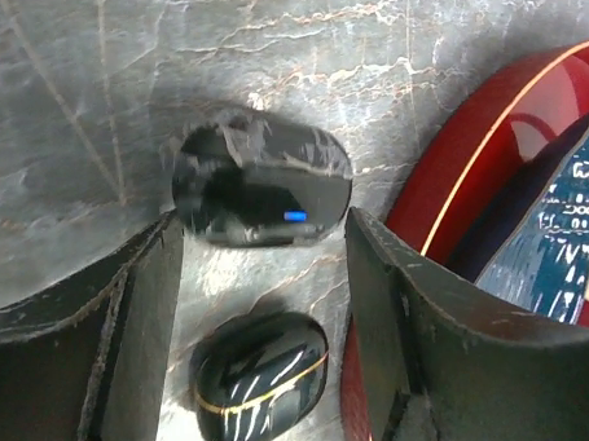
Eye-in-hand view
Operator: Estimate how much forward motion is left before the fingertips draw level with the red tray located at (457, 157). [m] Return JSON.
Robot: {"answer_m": 0.052}
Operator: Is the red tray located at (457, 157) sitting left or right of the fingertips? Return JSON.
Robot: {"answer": "right"}
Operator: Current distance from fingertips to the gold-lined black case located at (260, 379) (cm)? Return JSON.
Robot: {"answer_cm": 5.7}
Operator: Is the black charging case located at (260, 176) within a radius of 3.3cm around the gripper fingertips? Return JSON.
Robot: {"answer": true}
